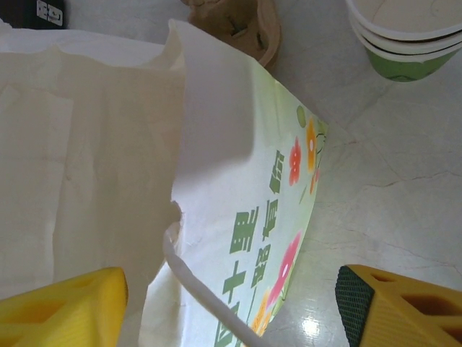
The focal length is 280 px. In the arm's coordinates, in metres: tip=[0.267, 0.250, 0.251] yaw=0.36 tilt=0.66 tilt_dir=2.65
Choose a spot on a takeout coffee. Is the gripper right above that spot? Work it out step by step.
Takeout coffee: at (401, 37)
Going straight down, the gripper lands at: (232, 281)
Offset right in the picture ≈ 0.057 m
Offset up in the picture ≈ 0.109 m
Picture right, in the arm's axes = (cos(yaw), sin(yaw)) = (cos(0.36), sin(0.36)) = (0.936, 0.352)
Picture up, in the arm's axes = (-sin(yaw), cos(yaw)) = (-0.352, 0.936)
Move = offset right * picture right + offset up * picture up = 0.057 * (0.936, 0.352) + 0.109 * (-0.352, 0.936) = (0.015, 0.122) m
New position = tip + move = (0.267, 0.250) + (0.015, 0.122) = (0.282, 0.372) m
Length of the move = sqrt(0.015^2 + 0.122^2) = 0.123 m
Lined up (within 0.02 m)? 0.123 >= 0.02, so no
